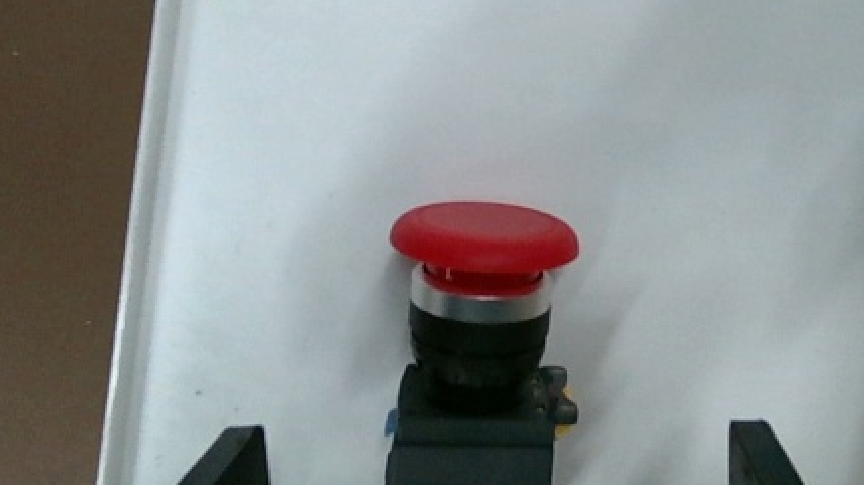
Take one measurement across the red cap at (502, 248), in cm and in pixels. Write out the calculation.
Real span ≈ 3.7 cm
Opposite edges: (396, 248), (578, 248)
Span in pixels = 578 - 396 = 182 px
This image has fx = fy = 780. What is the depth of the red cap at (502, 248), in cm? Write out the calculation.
Distance from the camera = focal length × real span / span in pixels = 780 × 3.7 / 182 = 15.9 cm
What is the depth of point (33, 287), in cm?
31.7
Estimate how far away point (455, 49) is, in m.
0.178
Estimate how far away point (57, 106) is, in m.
0.309
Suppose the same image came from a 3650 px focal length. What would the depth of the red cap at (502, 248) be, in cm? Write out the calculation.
Distance from the camera = focal length × real span / span in pixels = 3650 × 3.7 / 182 = 74.2 cm
